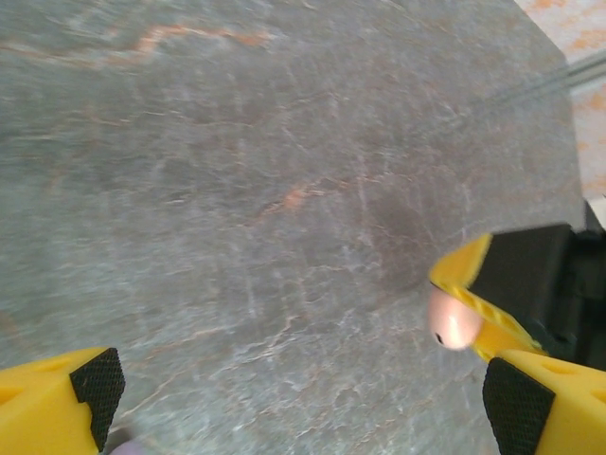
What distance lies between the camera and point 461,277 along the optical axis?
19.2 cm

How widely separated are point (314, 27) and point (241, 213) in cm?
15.0

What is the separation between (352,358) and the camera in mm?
243

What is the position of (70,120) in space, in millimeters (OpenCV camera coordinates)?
(-100, -47, 161)

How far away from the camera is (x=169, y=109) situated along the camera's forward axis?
189 mm

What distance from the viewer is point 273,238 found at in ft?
0.713

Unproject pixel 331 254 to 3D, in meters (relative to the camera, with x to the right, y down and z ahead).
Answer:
(0.022, 0.017, 0.243)

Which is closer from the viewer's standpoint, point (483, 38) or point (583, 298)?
point (583, 298)

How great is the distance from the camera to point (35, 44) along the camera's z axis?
15.7 cm

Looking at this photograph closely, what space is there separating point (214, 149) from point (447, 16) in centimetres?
32.2

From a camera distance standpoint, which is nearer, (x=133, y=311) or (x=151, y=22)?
(x=133, y=311)

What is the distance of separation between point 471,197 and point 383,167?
12.8 cm

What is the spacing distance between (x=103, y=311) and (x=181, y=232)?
49 millimetres

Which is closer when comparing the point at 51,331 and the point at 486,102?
the point at 51,331

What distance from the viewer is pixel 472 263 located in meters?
0.192

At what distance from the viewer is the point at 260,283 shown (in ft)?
0.684

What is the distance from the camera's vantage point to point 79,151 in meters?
0.162

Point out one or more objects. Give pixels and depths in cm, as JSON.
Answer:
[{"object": "pink case", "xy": [453, 322], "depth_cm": 20.9}]
